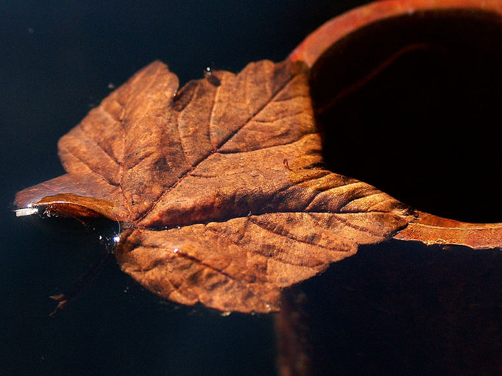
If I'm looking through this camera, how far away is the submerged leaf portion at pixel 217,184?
0.134 meters, roughly.
